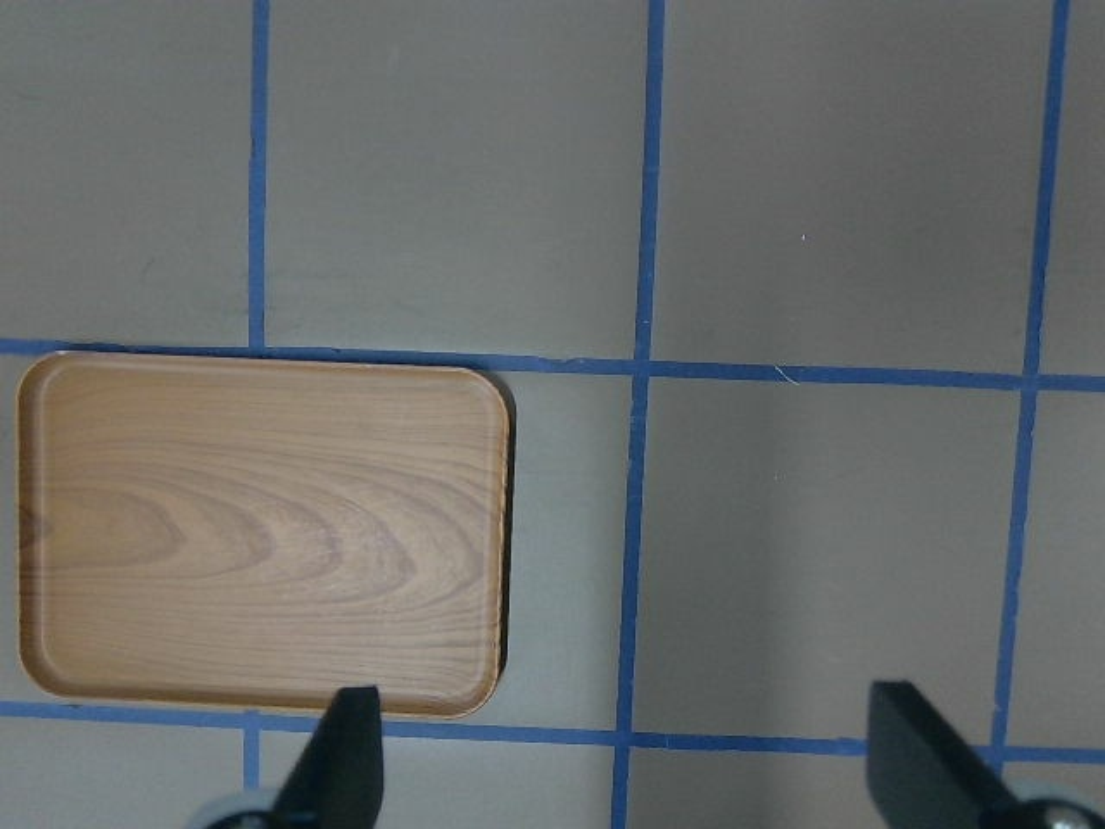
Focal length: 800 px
Can you estimate how wide the brown wooden tray at column 259, row 537 actually is, in centimetres? Digits only.
22.4
Range to the brown wooden tray at column 259, row 537, in centimetres? Digits only.
51.4
From the image, estimate how long the brown wooden tray at column 259, row 537 really is. Measure in centimetres. Digits only.
31.4
